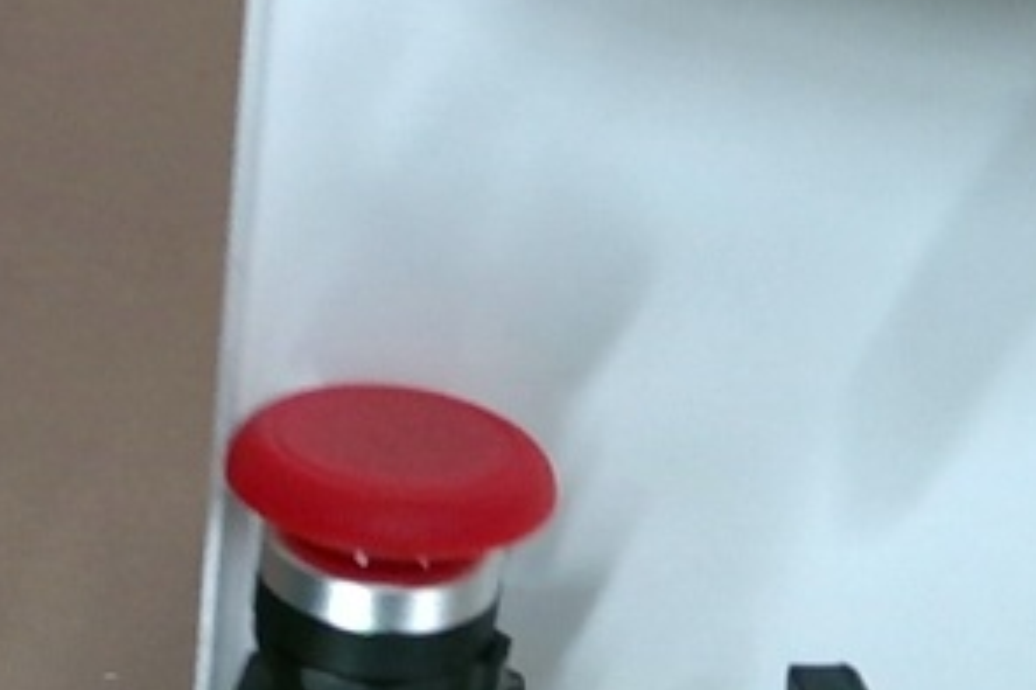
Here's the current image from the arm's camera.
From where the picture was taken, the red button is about 153 millimetres away.
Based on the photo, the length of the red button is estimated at 37 millimetres.
